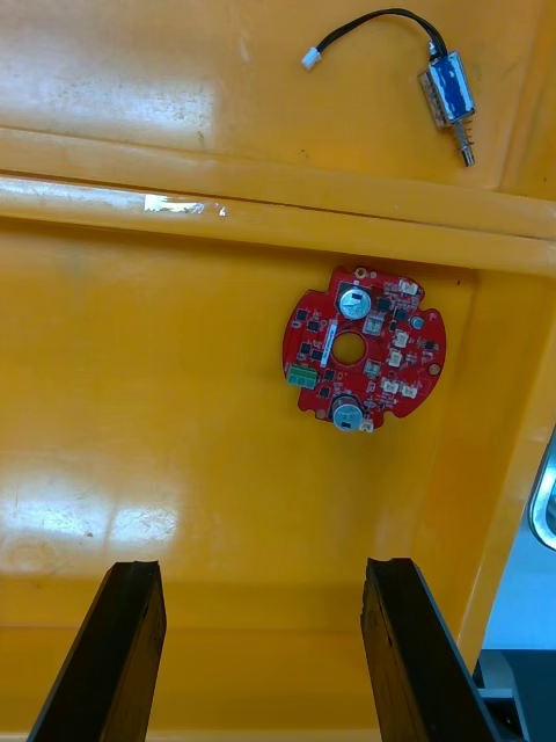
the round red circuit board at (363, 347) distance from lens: 26.1 cm
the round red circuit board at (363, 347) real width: 9.1 cm
